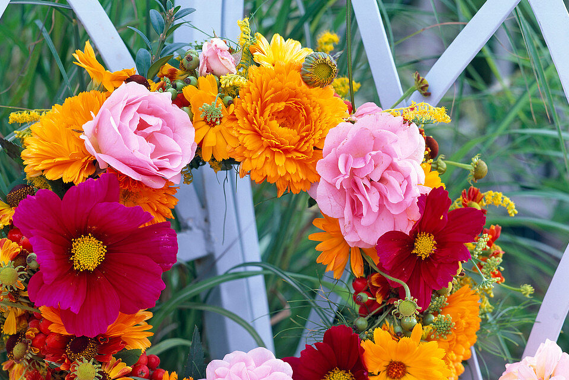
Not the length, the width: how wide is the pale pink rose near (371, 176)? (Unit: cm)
5.6
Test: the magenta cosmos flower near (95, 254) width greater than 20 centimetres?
no
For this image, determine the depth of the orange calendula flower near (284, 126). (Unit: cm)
36.3
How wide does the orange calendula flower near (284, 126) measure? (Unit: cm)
5.5
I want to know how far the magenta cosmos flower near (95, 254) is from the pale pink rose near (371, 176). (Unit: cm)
13.9
